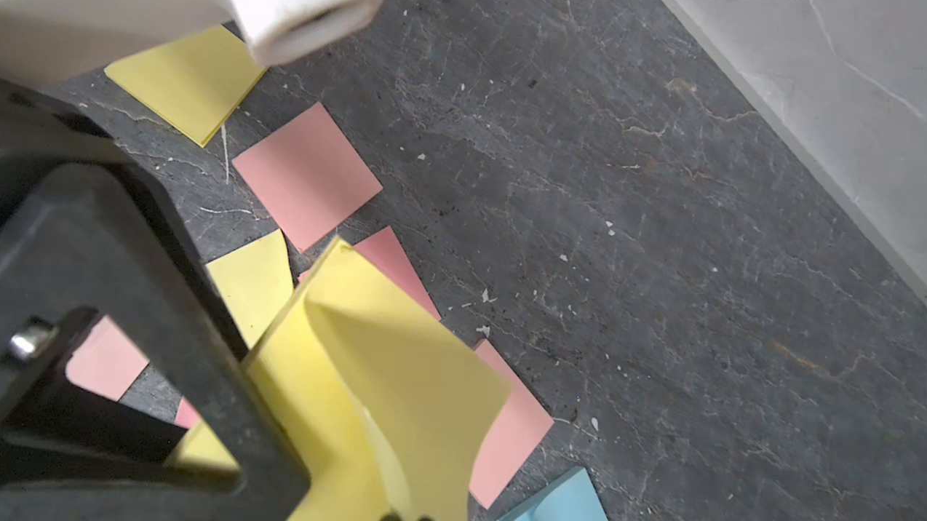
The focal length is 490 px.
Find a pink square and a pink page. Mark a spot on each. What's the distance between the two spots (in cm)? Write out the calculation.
Pink square: at (303, 169), depth: about 34.5 cm
Pink page: at (521, 427), depth: about 35.3 cm
Difference across the image: about 23.1 cm
Depth difference = 35.3 - 34.5 = 0.8 cm
Distance = sqrt(difference across the image^2 + depth difference^2) = sqrt(23.1^2 + 0.8^2) = 23.1 cm
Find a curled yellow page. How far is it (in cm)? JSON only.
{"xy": [336, 336], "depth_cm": 11.4}
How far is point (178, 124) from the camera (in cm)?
32.7
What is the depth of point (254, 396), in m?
0.103
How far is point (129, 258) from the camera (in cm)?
7.7
